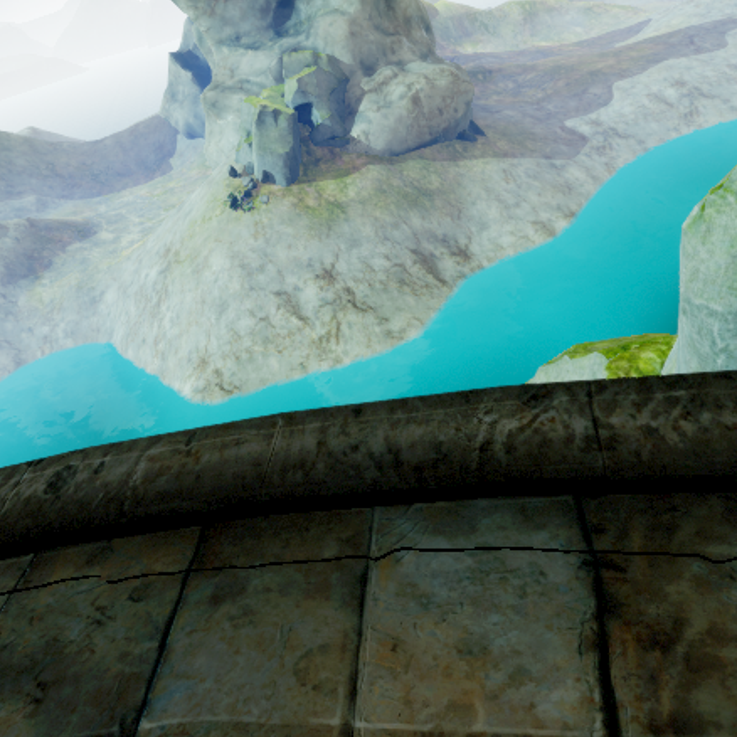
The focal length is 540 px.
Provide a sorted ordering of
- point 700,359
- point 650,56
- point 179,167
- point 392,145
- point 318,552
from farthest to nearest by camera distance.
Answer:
point 179,167
point 650,56
point 392,145
point 700,359
point 318,552

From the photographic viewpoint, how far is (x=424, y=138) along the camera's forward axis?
103 feet

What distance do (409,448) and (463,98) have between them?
35762 millimetres

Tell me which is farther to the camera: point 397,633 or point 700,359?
point 700,359

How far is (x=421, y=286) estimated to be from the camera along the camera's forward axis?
94.0 ft

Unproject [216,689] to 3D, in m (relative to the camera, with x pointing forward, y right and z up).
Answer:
(1.13, -0.29, -0.61)

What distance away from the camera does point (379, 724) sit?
992mm

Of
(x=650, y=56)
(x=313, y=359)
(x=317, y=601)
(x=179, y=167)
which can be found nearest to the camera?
(x=317, y=601)

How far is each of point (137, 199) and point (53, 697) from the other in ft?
183

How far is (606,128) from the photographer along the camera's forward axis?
36275 millimetres

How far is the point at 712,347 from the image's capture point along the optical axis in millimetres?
3205

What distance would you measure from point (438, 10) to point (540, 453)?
71.7 meters

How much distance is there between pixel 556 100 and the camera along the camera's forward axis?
39589 mm

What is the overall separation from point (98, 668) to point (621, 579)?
42.5 inches

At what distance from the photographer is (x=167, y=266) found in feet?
104

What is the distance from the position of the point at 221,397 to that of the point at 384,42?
2428 cm

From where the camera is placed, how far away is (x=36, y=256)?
4057 centimetres

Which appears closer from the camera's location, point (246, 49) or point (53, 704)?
point (53, 704)

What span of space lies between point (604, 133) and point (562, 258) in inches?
549

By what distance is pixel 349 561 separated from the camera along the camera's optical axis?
1.24 metres

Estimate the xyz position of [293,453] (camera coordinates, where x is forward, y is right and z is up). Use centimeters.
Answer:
(141, -19, -21)

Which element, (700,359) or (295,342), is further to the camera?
(295,342)

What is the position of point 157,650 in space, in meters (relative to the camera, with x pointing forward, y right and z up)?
(1.22, -0.43, -0.58)
